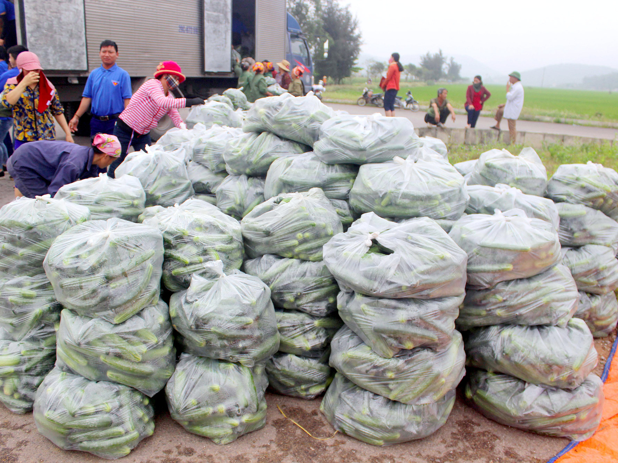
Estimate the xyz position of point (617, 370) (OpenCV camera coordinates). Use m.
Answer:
(2.02, 0.91, 3.00)

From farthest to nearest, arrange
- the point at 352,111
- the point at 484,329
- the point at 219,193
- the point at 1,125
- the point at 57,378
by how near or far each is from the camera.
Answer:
the point at 352,111, the point at 1,125, the point at 219,193, the point at 484,329, the point at 57,378

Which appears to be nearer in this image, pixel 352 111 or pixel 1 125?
pixel 1 125

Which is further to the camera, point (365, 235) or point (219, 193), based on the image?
point (219, 193)

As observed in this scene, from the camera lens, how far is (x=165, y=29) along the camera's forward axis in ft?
27.6

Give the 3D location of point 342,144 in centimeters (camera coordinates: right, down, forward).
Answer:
(20, -53, 277)

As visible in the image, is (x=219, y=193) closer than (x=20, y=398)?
No

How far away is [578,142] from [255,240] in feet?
26.6

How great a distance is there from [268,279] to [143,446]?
3.39 feet

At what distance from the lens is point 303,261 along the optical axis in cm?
256

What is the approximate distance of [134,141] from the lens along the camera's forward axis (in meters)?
4.78

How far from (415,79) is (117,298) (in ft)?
247

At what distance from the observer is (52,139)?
198 inches

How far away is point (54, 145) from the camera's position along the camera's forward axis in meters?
3.43

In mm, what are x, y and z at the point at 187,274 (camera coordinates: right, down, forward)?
(-646, 230, 2359)

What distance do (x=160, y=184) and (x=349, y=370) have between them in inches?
74.1

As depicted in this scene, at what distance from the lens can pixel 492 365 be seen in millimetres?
2421

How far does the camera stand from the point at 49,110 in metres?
4.78

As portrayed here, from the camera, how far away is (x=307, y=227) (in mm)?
2477

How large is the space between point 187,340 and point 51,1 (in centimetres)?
622

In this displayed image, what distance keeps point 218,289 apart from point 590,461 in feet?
6.59

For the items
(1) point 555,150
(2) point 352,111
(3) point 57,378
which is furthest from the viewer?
(2) point 352,111

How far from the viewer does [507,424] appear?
2420mm
